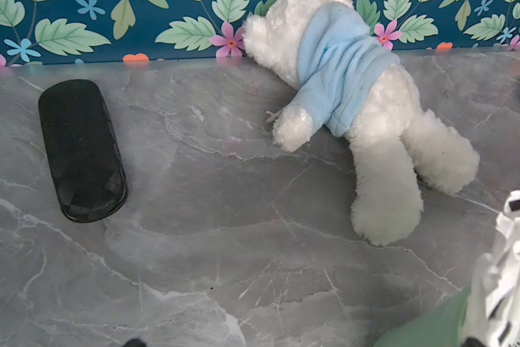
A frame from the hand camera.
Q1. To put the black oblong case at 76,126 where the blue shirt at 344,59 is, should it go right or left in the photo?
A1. right

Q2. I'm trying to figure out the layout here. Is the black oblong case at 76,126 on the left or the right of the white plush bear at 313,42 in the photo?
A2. left

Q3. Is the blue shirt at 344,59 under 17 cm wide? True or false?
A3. true

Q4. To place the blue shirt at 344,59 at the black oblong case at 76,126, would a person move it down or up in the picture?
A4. down

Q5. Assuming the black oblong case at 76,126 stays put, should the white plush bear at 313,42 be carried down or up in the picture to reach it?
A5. down

